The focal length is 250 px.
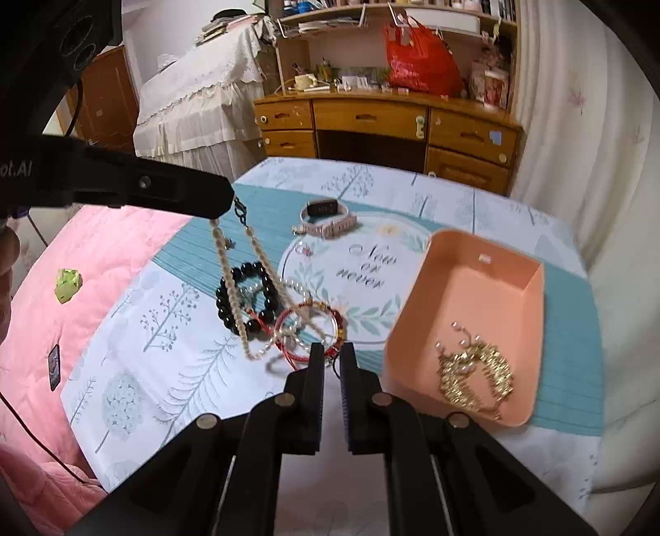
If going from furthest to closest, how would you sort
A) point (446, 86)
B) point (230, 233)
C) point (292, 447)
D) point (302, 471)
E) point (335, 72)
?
point (335, 72), point (446, 86), point (230, 233), point (302, 471), point (292, 447)

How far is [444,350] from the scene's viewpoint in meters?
0.207

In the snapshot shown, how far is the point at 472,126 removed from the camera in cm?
65.7

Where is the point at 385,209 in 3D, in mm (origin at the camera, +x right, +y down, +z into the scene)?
(80, -109, 351)

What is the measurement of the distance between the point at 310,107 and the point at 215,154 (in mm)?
654

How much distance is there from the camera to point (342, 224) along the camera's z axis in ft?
1.050

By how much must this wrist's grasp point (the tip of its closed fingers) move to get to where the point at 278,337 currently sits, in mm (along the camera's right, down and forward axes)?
(-51, 14, 104)

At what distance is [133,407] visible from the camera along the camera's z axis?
7.46 inches

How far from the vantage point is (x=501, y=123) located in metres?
0.583

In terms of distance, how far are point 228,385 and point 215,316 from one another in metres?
0.085

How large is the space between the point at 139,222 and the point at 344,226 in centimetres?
80.4

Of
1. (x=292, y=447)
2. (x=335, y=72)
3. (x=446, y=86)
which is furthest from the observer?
(x=335, y=72)

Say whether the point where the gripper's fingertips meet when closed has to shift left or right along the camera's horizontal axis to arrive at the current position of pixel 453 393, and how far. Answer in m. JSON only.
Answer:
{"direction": "right", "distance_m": 0.100}

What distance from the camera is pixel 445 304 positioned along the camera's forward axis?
23.8 centimetres

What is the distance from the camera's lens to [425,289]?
23.8 cm

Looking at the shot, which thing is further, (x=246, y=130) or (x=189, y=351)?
(x=246, y=130)

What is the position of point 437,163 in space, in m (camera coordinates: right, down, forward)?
(0.410, -0.467, 0.837)

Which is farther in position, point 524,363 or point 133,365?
point 133,365

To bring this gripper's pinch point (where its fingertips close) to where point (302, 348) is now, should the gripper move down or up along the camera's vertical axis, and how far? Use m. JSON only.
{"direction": "down", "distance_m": 0.023}

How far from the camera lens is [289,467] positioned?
15.8 cm

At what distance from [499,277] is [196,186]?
29.5cm

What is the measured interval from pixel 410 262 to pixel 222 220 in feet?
0.981

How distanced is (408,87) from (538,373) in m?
1.140

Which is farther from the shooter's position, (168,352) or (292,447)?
(168,352)

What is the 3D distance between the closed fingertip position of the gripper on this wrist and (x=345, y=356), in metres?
0.025

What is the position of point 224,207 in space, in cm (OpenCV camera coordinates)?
(-4.5, -3.2, 9.6)

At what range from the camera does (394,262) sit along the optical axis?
0.284 metres
